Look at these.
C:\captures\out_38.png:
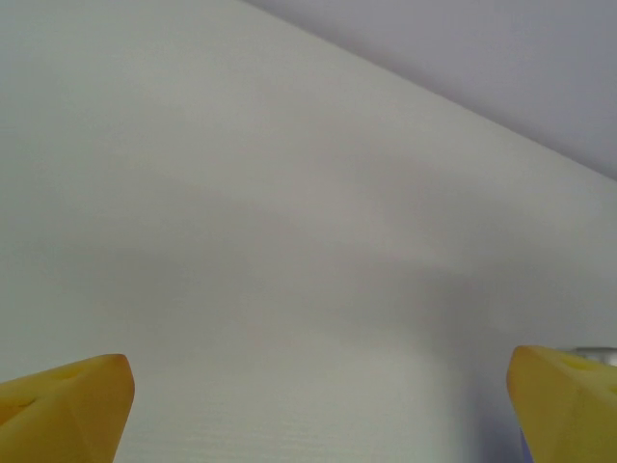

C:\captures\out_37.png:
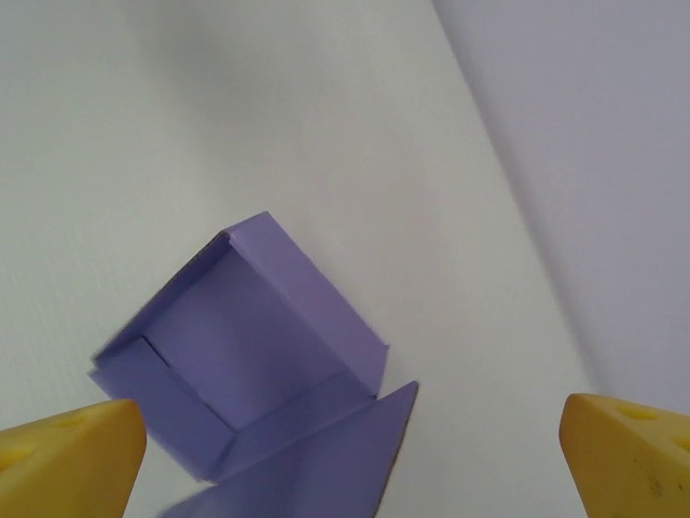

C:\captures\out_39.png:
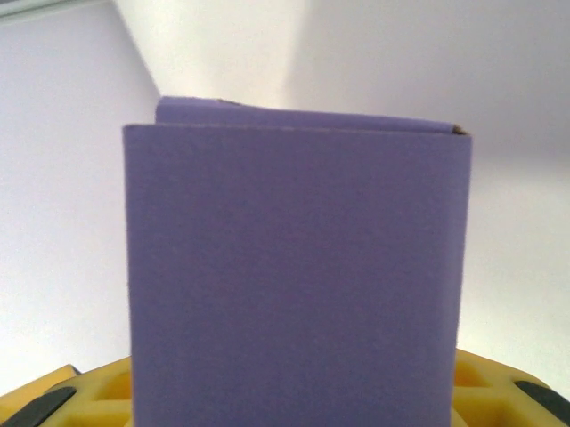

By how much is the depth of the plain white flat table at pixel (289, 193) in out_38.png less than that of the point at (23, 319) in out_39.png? 0.203 meters
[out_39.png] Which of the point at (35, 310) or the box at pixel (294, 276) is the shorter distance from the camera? the box at pixel (294, 276)
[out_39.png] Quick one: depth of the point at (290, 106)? around 0.210 meters
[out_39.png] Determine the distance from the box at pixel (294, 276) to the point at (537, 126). around 0.087 meters
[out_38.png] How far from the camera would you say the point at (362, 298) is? around 0.322 meters
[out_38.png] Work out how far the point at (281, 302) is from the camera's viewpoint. around 0.285 meters
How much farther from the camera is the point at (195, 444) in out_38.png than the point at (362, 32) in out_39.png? 0.083 meters
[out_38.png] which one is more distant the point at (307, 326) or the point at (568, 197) the point at (568, 197)
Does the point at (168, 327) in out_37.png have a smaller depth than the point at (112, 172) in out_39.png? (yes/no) yes
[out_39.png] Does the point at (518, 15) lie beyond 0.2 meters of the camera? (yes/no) no
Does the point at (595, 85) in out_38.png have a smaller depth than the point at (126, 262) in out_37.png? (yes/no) no
